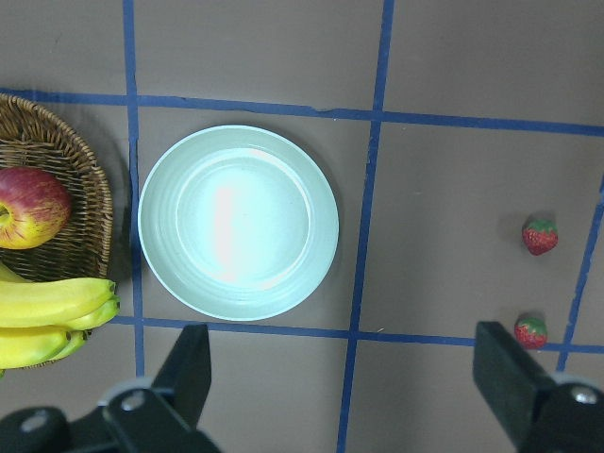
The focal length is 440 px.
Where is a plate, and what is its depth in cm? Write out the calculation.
Pixel: (238, 209)
Edges: (167, 151), (309, 294)
Span in pixels = √((309 − 167)² + (294 − 151)²) = 202 px
Physical span ≈ 19.7 cm
Depth = focal length × physical span ÷ span in pixels = 440 × 19.7 ÷ 202 = 42.9 cm
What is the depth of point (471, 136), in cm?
43.3
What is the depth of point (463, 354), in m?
0.49
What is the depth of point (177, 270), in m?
0.46
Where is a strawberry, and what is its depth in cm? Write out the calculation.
Pixel: (540, 235)
Edges: (533, 221), (547, 250)
Span in pixels = √((547 − 533)² + (250 − 221)²) = 32 px
Physical span ≈ 3.1 cm
Depth = focal length × physical span ÷ span in pixels = 440 × 3.1 ÷ 32 = 42.6 cm
